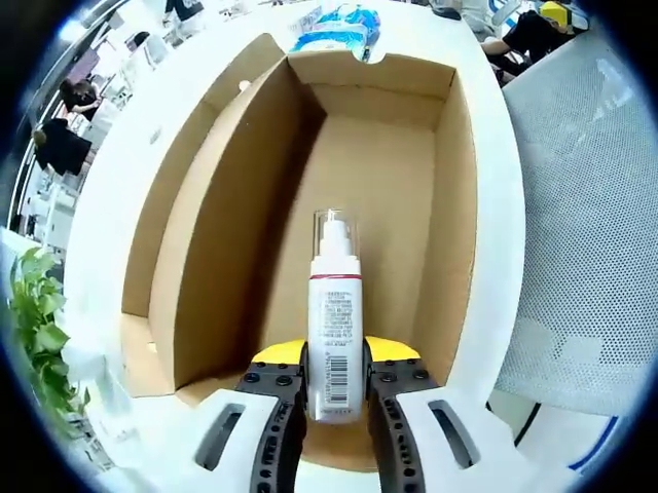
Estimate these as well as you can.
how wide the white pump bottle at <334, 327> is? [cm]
2.7 centimetres

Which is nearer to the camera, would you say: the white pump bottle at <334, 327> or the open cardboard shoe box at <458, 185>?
the white pump bottle

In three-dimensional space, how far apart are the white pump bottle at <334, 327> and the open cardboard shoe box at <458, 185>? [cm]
11.4 centimetres

